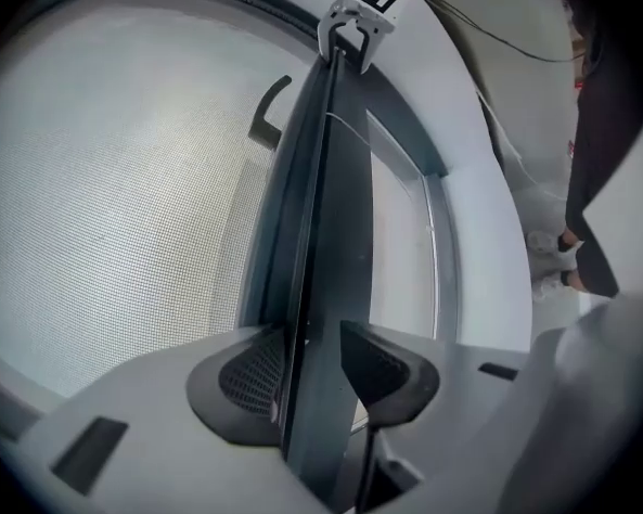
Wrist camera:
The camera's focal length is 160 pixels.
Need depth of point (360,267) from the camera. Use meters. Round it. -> The camera is 0.16 meters from point (360,267).
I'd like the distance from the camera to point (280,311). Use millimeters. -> It's about 112 millimeters away.
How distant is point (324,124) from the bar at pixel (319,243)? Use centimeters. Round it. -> Straight line: 14 centimeters.
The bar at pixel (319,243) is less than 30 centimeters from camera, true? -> yes
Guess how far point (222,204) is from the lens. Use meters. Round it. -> Roughly 0.15 meters.
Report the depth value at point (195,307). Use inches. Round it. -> It's about 5 inches away.
